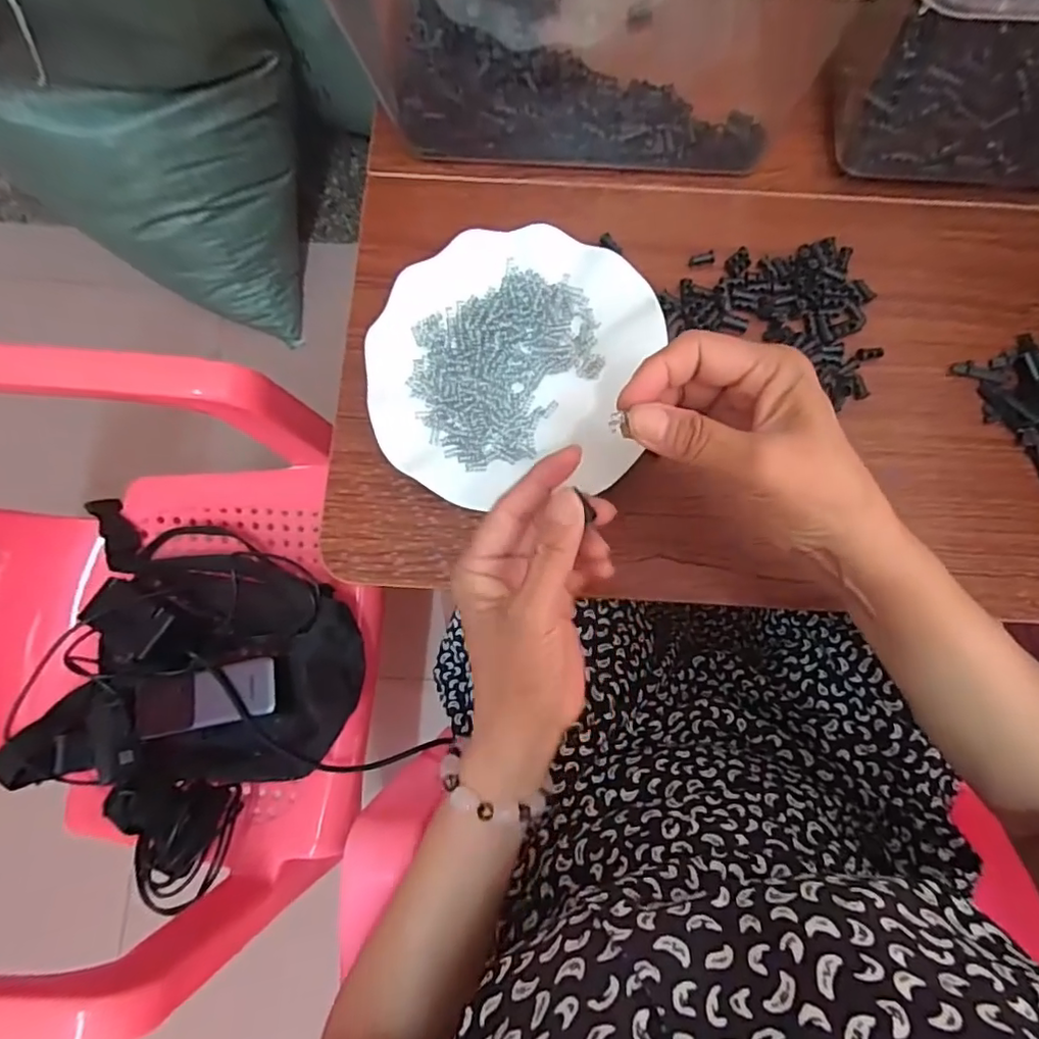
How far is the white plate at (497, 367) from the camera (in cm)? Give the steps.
Opposite edges: (363, 342), (668, 340)
True size ~ 19.6 cm
Apparent size = sqrt((668 - 363)**2 + (342 - 340)**2) = 305 px
Focal length ~ 590 px
Depth = focal length * true size / apparent size = 590 * 19.6 / 305 = 37.9 cm
